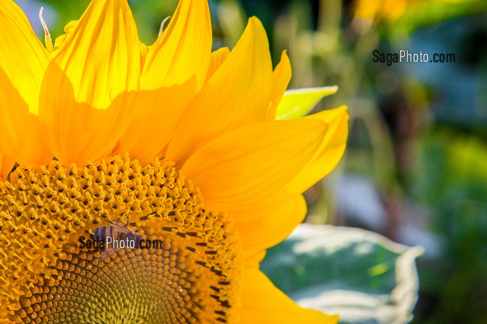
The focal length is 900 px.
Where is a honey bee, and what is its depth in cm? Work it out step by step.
Location: (116, 237)
Endpoints: (96, 241), (139, 232)
Size in pixels = sqrt((139 - 96)^2 + (241 - 232)^2) = 44 px
Real size: about 1.3 cm
Depth = focal length * real size / size in pixels = 900 * 1.3 / 44 = 26.6 cm
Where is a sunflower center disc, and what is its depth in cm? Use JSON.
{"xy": [77, 323], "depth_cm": 26.6}
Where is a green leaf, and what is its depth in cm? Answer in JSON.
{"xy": [346, 293], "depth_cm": 35.6}
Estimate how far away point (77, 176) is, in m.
0.26
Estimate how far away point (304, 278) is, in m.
0.36
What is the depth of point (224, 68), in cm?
25.5
